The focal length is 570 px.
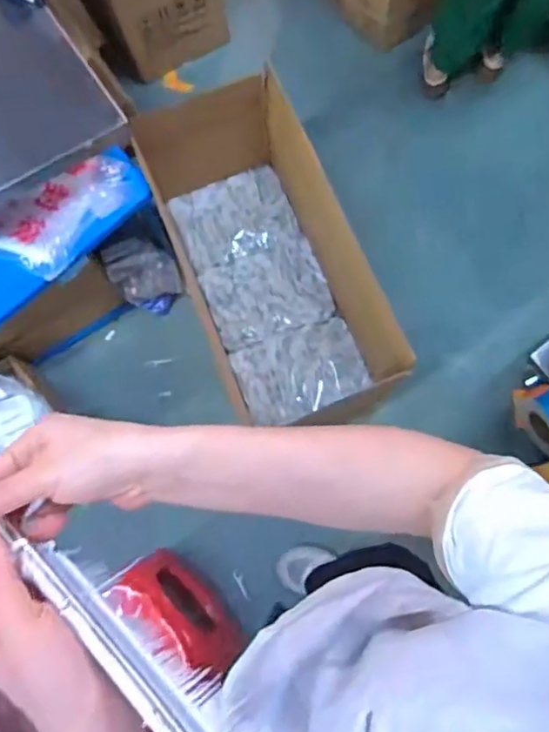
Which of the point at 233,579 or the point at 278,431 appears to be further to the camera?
the point at 233,579

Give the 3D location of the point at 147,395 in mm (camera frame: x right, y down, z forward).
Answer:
(-320, 72, 1492)

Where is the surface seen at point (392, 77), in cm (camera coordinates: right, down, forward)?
(33.7, -82.3, 155.7)

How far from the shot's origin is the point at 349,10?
1.55m

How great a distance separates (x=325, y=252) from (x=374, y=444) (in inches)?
36.12

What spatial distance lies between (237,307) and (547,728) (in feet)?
3.93

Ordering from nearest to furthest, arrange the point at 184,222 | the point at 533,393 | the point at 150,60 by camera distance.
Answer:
1. the point at 533,393
2. the point at 184,222
3. the point at 150,60

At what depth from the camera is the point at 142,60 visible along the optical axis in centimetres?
157.4

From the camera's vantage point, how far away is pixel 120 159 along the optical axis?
1.07 m

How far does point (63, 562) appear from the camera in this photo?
0.36 meters

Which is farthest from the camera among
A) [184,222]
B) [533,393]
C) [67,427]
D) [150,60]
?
[150,60]

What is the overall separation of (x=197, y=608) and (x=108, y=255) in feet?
2.50

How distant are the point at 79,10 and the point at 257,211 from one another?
27.91 inches

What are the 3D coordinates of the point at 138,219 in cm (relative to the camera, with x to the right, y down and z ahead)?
(-29.1, -31.8, 124.4)

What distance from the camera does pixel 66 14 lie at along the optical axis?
4.075 feet

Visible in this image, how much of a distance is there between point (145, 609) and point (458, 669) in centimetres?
89.3

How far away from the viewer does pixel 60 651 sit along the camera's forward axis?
33.4cm

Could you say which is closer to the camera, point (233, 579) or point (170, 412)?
point (233, 579)

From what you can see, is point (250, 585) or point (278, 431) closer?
point (278, 431)

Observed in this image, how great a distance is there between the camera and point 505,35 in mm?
1418

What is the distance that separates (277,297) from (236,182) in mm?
330

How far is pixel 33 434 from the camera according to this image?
14.48 inches

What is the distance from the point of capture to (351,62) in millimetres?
1614
